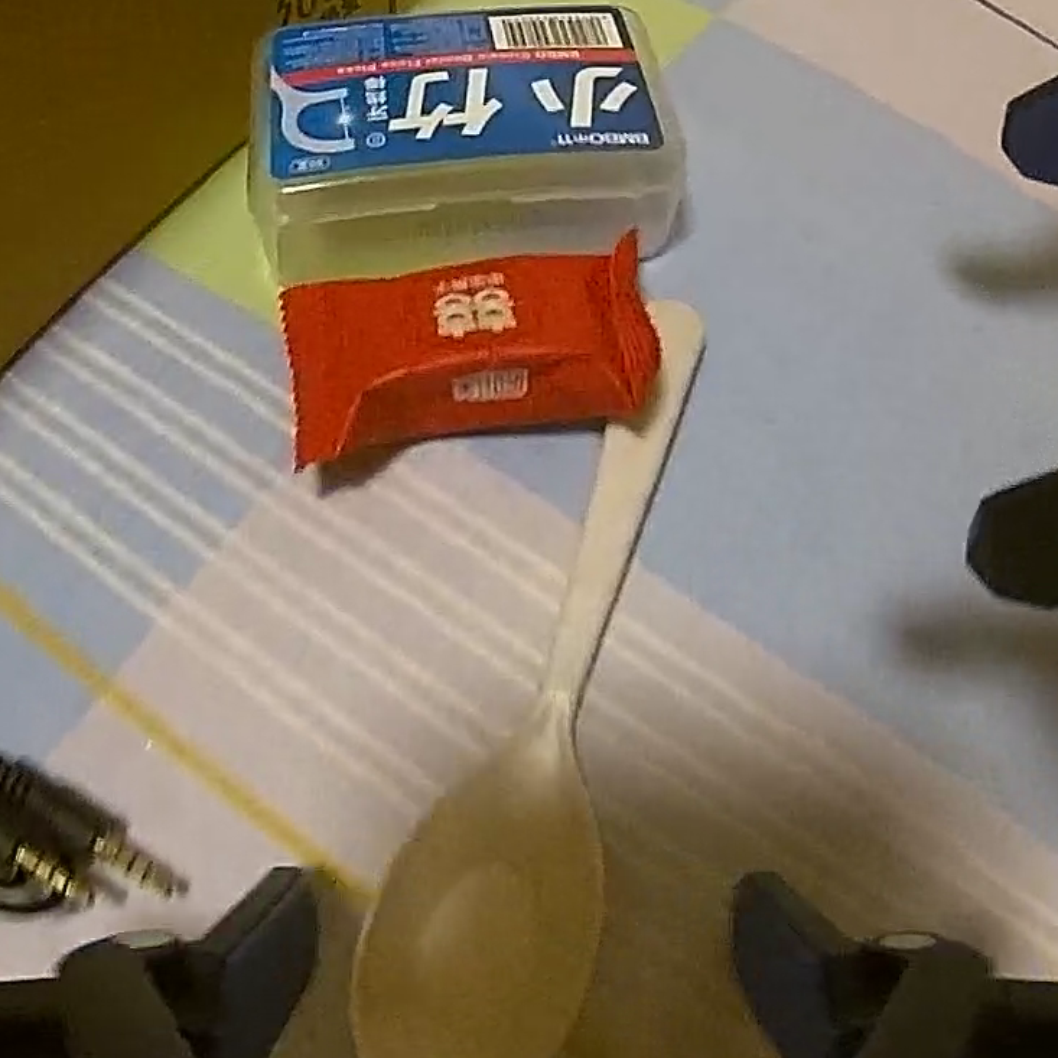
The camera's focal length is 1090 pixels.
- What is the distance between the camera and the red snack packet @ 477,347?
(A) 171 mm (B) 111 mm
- (A)
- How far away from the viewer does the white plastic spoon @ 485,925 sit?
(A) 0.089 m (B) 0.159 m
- (B)
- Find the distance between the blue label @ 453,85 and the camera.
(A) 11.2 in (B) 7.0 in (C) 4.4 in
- (B)
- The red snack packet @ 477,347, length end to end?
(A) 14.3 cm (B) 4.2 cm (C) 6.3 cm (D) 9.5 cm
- (C)
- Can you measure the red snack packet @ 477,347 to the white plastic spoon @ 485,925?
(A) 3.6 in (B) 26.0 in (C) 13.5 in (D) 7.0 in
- (A)
